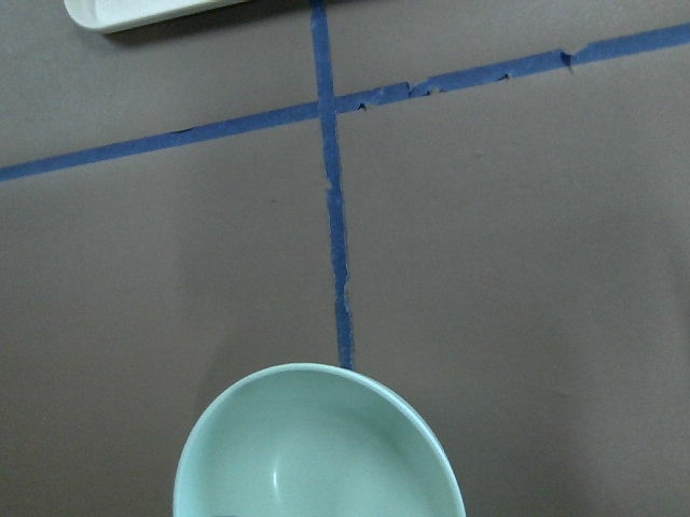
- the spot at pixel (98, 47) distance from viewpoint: 33.9 cm
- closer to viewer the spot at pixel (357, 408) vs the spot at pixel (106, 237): The spot at pixel (357, 408)
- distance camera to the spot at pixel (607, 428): 23.9 cm
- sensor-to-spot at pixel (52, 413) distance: 33.2 cm
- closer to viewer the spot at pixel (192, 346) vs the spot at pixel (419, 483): The spot at pixel (419, 483)
